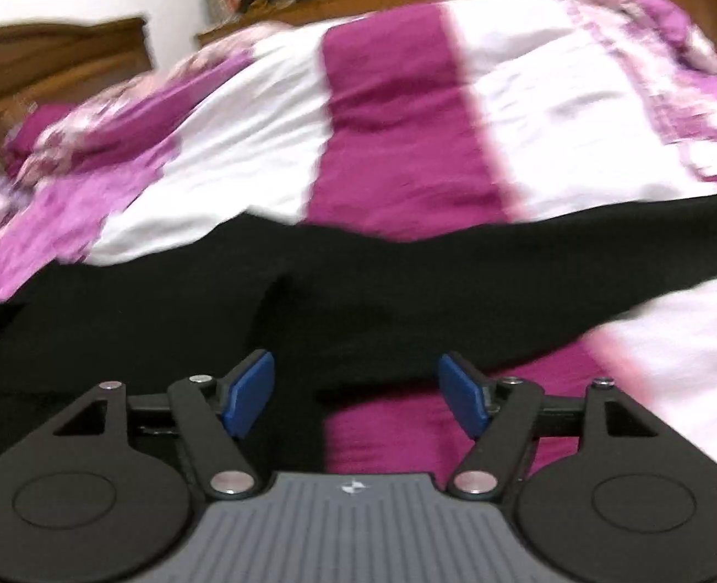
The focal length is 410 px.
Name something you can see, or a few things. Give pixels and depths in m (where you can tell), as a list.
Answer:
- black garment (356,292): 0.248 m
- wooden headboard (26,61)

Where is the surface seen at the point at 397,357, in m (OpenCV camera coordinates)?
(0.020, 0.034, 0.211)

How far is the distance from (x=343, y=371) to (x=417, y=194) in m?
0.201

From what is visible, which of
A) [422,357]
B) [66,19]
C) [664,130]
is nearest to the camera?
[422,357]

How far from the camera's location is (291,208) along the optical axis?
398 millimetres

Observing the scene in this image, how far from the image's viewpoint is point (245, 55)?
0.638m

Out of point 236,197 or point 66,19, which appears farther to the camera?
point 66,19

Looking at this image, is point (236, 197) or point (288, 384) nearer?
point (288, 384)

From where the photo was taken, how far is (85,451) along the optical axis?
0.057 m

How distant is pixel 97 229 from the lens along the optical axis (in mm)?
476

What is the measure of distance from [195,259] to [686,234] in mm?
402

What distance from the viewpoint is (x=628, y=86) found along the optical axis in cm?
36.9

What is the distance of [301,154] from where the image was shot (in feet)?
1.589

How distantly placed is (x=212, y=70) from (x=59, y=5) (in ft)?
4.518

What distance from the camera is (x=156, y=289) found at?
33.1 centimetres

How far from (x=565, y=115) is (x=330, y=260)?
0.307m

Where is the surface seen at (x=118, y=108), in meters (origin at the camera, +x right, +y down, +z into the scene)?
(-0.583, -0.432, 0.803)

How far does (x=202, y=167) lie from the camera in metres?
0.550
